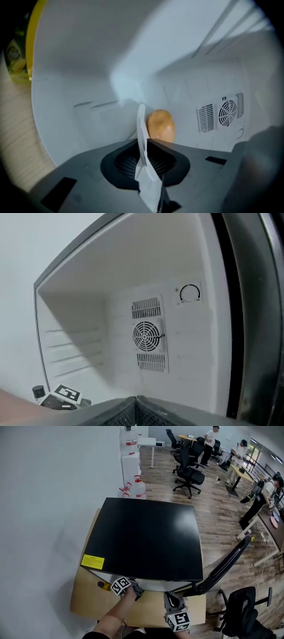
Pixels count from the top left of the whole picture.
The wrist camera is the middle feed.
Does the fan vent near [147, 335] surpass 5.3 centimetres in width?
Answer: yes
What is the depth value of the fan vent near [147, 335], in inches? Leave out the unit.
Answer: 13.4
